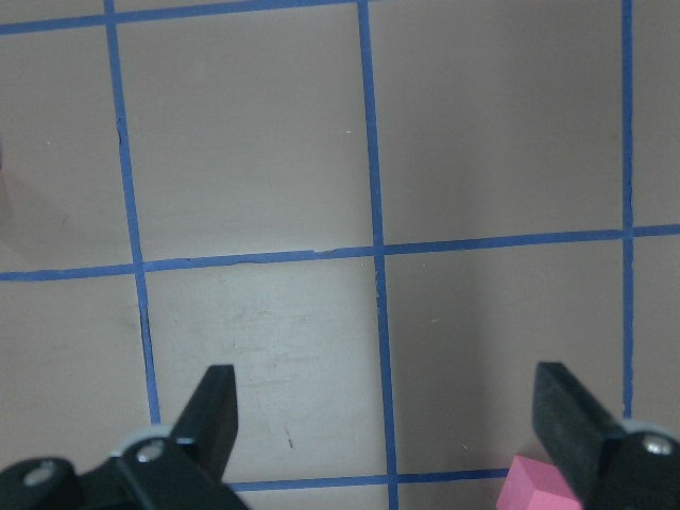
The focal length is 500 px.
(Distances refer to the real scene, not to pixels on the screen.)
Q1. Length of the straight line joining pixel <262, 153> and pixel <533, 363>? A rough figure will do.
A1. 34 centimeters

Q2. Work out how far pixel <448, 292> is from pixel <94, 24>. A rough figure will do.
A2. 42 centimeters

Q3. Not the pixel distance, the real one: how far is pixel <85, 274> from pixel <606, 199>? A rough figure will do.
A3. 51 centimeters

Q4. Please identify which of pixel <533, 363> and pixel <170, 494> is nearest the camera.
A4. pixel <170, 494>

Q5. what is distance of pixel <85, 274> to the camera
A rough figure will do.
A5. 50 centimeters

